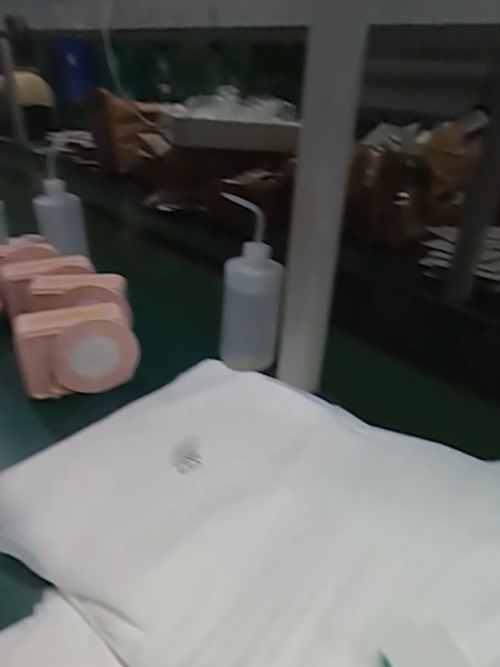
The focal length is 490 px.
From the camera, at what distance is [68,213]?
0.86 meters

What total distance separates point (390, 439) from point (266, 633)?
25.2 centimetres

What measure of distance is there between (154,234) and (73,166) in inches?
27.80

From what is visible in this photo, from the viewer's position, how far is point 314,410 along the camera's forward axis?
1.841ft

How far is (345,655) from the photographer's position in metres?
0.29

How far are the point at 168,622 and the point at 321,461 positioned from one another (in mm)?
206

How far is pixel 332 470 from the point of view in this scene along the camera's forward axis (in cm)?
46.4

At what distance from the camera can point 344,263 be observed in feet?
3.17

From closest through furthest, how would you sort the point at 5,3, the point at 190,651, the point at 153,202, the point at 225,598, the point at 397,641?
1. the point at 397,641
2. the point at 190,651
3. the point at 225,598
4. the point at 5,3
5. the point at 153,202

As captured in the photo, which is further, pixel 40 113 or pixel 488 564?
pixel 40 113

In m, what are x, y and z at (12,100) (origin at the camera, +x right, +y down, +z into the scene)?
(-1.011, -0.996, 2.090)

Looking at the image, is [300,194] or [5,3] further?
[5,3]

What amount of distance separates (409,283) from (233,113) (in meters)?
0.76

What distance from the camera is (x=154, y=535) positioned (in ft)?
1.33

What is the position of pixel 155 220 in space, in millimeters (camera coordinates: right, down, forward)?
(-240, -288, 1242)

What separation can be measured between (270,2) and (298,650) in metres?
0.74

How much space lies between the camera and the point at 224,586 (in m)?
0.36

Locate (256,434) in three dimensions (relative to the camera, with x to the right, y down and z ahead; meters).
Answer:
(0.007, 0.113, 0.543)

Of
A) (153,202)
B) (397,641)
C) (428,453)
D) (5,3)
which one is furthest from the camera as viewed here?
(153,202)

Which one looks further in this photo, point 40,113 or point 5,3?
point 40,113

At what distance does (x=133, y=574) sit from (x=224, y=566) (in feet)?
0.23

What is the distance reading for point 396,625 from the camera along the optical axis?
29.5cm

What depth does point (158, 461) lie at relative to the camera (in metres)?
0.49
